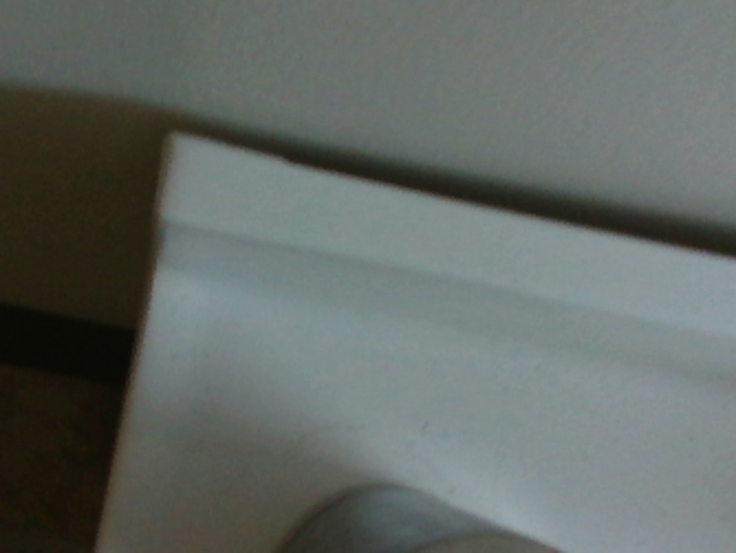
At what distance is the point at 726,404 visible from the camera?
14.62 inches

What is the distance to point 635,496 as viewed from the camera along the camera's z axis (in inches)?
14.52

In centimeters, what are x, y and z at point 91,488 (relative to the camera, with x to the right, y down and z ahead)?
(-26.2, 20.1, 125.8)

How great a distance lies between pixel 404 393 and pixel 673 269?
0.273 ft

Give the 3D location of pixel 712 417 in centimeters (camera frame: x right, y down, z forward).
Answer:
(9.4, 3.9, 37.2)

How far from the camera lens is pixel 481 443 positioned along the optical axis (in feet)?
1.197

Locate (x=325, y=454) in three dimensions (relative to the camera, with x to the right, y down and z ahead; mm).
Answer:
(-12, 48, 360)

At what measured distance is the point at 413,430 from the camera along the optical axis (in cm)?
36.3

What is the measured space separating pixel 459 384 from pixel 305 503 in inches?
2.08

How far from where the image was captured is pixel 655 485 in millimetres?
370

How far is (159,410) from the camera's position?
356 mm

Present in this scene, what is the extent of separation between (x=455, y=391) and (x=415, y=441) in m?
0.018

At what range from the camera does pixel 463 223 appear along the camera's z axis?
313mm

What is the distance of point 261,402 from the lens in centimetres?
35.9

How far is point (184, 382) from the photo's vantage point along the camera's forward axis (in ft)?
1.170
